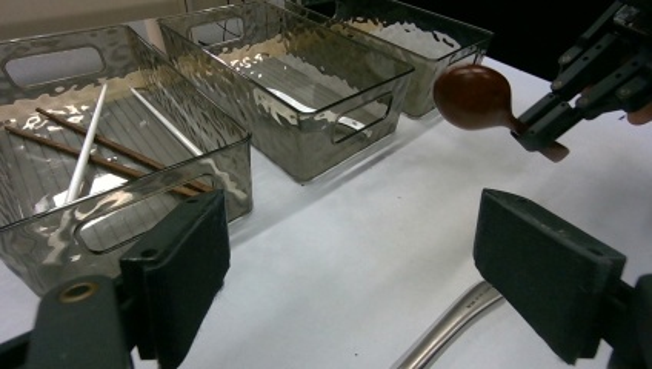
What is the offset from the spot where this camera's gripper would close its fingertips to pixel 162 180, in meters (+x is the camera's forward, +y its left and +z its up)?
(0.088, 0.109, 0.010)

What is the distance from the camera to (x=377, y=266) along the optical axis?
0.254 meters

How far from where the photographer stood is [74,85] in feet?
1.197

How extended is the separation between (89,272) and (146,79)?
25.9 cm

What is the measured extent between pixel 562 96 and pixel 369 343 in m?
0.233

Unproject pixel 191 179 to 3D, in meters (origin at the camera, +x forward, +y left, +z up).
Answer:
(0.217, 0.088, 0.004)

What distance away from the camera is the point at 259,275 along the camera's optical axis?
9.47 inches

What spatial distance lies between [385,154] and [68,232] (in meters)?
0.275

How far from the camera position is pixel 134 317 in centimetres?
6.3

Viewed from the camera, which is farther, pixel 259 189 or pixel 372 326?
pixel 259 189

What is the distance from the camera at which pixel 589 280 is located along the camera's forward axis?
59 millimetres

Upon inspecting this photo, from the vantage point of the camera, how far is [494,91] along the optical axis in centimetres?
24.0

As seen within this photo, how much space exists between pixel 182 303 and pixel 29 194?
0.975ft

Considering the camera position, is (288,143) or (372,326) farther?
(288,143)

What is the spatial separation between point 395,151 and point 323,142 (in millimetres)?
103

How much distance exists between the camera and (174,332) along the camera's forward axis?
0.220 feet

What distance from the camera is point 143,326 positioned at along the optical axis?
65mm

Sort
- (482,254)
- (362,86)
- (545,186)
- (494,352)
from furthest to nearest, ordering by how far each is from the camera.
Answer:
(362,86), (545,186), (494,352), (482,254)

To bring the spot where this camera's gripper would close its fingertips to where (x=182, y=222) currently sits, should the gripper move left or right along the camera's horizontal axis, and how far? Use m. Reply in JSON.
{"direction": "left", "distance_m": 0.043}

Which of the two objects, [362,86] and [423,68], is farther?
[362,86]

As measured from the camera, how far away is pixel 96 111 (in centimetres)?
33.6

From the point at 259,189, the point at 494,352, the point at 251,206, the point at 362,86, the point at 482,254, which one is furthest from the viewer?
the point at 362,86

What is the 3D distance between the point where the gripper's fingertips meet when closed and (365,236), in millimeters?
167

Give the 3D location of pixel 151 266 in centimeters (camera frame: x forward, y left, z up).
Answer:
(6.2, 3.2, -1.5)

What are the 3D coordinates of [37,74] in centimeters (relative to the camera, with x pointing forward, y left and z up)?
(36.4, 31.7, 12.1)

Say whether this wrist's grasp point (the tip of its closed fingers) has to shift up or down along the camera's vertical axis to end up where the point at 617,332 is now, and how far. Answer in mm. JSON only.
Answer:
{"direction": "down", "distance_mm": 18}

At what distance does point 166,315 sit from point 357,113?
35.9cm
